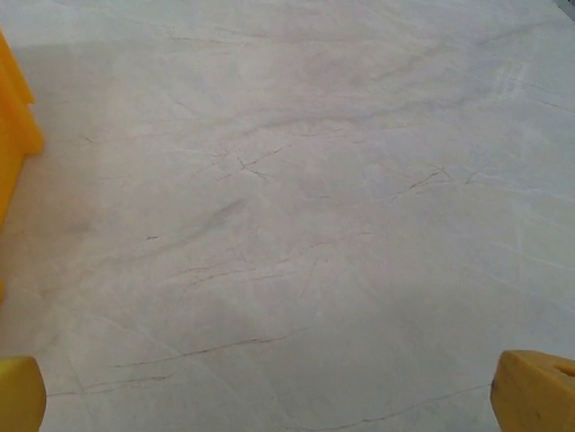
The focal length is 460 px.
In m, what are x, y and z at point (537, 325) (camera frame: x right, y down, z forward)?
(0.096, 0.042, 0.180)

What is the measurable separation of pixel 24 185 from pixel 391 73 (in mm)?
220

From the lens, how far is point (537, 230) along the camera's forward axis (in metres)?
0.209

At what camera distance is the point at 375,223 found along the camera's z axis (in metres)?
0.209

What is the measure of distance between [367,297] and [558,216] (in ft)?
0.336

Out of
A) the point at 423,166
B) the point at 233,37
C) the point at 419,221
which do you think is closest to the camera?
the point at 419,221

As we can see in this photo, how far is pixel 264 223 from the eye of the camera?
0.207m

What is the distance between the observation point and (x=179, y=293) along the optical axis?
18.3 cm

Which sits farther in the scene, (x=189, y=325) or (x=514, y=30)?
(x=514, y=30)

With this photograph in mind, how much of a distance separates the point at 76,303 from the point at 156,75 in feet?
0.520

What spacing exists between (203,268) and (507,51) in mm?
250

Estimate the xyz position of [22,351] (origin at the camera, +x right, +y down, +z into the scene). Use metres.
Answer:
(-0.100, 0.051, 0.164)

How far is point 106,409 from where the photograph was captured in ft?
0.503

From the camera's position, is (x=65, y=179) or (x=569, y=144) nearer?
(x=65, y=179)

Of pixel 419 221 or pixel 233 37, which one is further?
pixel 233 37

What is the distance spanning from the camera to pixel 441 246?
0.662ft

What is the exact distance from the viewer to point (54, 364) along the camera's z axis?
16.2cm

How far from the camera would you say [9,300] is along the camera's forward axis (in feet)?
0.581

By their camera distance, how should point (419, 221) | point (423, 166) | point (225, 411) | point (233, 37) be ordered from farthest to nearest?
point (233, 37) > point (423, 166) > point (419, 221) > point (225, 411)

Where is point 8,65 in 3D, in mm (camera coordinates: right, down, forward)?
(-131, -71, 203)

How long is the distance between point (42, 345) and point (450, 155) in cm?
20.8

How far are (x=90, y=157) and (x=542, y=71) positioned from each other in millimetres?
276

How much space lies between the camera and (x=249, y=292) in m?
0.184
